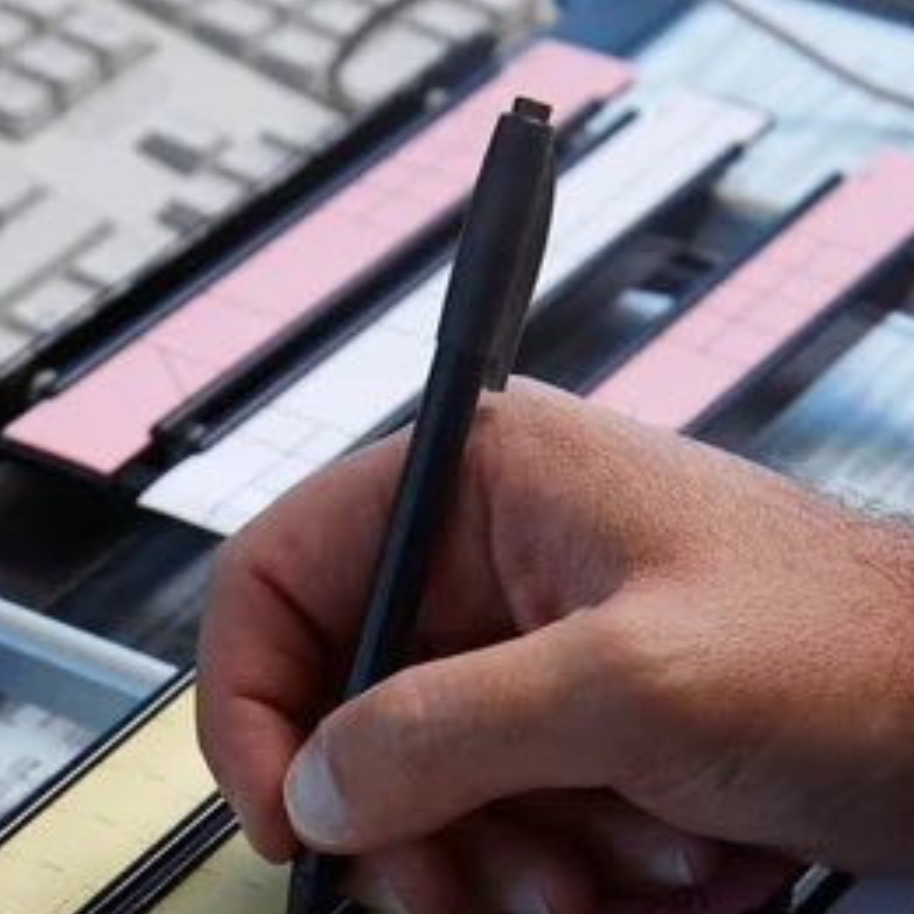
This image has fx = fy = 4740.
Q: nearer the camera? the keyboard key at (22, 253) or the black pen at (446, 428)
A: black pen
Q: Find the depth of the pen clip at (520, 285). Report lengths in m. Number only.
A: 0.75
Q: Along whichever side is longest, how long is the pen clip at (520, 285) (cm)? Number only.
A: 4
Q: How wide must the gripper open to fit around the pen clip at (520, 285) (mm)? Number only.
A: 4
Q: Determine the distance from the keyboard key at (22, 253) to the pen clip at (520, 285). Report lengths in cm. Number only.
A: 19
